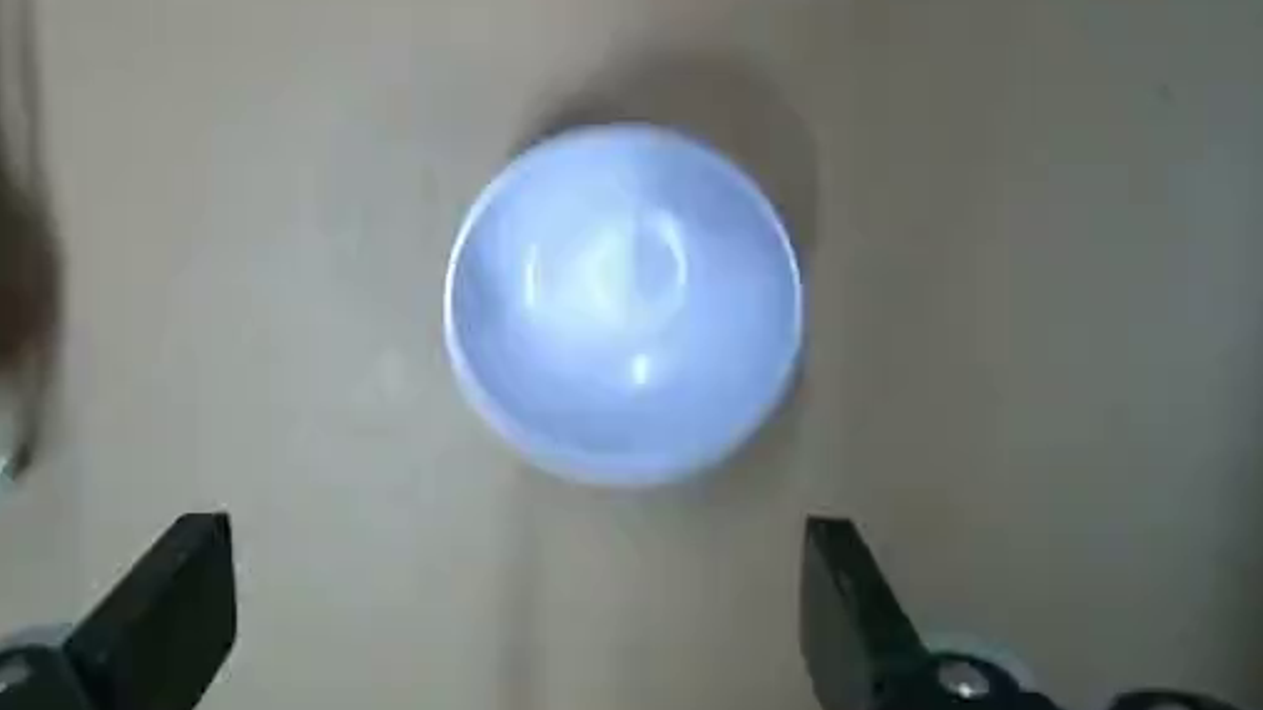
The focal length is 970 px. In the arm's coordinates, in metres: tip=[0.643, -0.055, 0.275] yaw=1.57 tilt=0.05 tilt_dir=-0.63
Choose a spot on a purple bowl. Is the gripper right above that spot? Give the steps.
Purple bowl: pixel (626, 300)
Where the gripper would land: (582, 237)
Error right in the picture ≈ 0.019 m
Error up in the picture ≈ -0.028 m
Picture right, in the arm's axes = (cos(yaw), sin(yaw)) = (cos(1.57), sin(1.57)) = (0.001, 1.000)
Picture up, in the arm's axes = (-sin(yaw), cos(yaw)) = (-1.000, 0.001)
Move = error right × picture right + error up × picture up = 0.019 × (0.001, 1.000) + (-0.028) × (-1.000, 0.001) = (0.028, 0.019) m
Goal = tip + move = (0.643, -0.055) + (0.028, 0.019) = (0.671, -0.036) m
Length of the move = √(0.028² + 0.019²) = 0.034 m
Lined up (within 0.02 m)? 0.034 ≥ 0.02, so no
